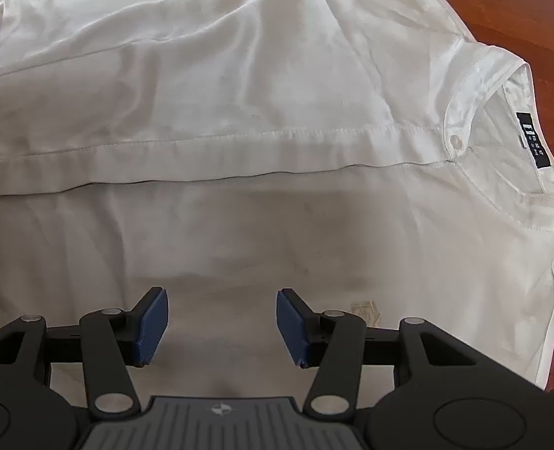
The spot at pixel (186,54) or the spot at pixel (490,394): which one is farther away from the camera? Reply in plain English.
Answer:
Looks like the spot at pixel (186,54).
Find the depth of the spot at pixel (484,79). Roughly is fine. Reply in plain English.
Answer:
Maybe 10 inches.
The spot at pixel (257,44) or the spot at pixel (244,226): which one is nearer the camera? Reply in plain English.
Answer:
It's the spot at pixel (244,226).
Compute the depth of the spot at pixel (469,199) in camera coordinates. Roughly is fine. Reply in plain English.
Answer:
Depth: 9 inches.
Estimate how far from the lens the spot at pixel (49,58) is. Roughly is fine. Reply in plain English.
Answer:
It's 10 inches away.
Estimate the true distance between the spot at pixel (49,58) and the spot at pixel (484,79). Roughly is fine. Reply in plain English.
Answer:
About 15 inches apart.
